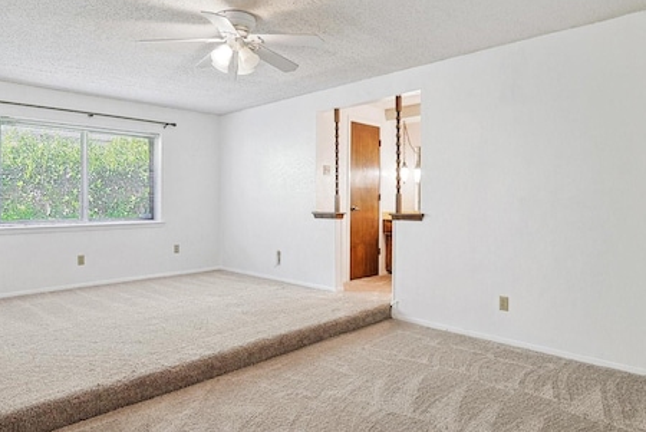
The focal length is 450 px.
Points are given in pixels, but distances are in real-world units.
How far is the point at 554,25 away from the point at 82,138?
4940 millimetres

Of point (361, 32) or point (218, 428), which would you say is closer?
point (218, 428)

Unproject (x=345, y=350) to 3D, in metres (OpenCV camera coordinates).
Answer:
(0.17, 1.03, 3.46)

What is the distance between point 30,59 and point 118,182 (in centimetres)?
200

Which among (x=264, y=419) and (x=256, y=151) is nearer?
(x=264, y=419)

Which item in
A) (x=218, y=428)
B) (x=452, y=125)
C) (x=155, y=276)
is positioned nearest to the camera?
(x=218, y=428)

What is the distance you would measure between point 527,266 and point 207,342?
245 centimetres

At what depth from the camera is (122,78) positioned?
447 centimetres

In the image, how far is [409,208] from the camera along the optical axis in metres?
6.79

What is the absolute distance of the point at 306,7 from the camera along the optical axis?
284 cm

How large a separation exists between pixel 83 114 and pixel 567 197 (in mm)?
5012

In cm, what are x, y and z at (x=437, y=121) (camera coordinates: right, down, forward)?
(101, -84, 400)

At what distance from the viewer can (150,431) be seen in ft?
7.45

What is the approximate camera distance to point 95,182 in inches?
213

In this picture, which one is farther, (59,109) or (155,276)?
(155,276)

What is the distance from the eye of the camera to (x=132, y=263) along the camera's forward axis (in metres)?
5.67

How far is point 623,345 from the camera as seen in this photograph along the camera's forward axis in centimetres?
305

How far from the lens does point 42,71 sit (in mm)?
4212

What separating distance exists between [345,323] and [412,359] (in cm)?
78

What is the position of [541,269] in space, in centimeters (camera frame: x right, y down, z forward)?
(163, 40, 340)

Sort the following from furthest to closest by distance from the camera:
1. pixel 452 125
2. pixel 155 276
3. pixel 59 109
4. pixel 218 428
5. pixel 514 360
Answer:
pixel 155 276, pixel 59 109, pixel 452 125, pixel 514 360, pixel 218 428

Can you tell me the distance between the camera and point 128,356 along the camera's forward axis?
9.55 feet

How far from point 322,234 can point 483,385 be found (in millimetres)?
2658
